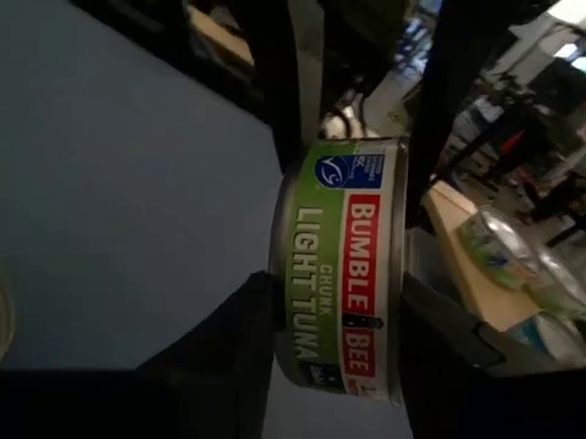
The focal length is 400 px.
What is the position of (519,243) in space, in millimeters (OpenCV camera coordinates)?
(226, 24, 399)

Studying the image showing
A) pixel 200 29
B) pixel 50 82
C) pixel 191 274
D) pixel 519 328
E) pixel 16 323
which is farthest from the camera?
pixel 200 29

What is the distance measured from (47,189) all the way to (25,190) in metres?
0.010

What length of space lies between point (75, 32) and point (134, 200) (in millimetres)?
174

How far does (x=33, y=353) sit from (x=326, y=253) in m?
0.132

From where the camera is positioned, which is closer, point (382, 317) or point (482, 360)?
point (482, 360)

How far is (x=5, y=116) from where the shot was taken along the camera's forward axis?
0.711 feet

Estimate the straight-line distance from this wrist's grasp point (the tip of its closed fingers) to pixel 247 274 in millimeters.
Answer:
149

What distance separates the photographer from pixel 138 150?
0.870ft

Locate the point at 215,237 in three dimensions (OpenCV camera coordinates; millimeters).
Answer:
(-51, 12, 257)

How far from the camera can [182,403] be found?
0.134 ft

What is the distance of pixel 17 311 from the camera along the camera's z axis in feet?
0.520

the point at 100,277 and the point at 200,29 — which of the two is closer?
the point at 100,277

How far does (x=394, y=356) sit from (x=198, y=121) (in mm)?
285

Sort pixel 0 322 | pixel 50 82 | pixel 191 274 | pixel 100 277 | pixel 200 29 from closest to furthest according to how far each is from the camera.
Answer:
pixel 0 322
pixel 100 277
pixel 191 274
pixel 50 82
pixel 200 29

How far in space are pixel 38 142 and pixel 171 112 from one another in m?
0.117

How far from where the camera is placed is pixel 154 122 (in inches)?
11.64

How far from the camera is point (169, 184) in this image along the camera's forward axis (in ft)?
0.860

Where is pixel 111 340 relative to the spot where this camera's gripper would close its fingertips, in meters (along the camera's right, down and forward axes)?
(-0.090, 0.035, 0.065)

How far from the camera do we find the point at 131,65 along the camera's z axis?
0.326 metres

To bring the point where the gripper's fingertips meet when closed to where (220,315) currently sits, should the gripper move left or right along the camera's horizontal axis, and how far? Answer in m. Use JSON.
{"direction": "left", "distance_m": 0.023}

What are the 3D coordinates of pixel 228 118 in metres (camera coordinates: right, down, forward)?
(-0.060, -0.094, 0.369)

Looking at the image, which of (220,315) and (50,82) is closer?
(220,315)

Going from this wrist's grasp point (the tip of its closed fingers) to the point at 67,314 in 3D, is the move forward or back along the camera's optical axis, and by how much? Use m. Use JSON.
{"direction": "forward", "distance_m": 0.061}

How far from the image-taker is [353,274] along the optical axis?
0.309 feet

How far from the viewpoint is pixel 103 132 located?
0.840ft

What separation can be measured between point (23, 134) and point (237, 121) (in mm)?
192
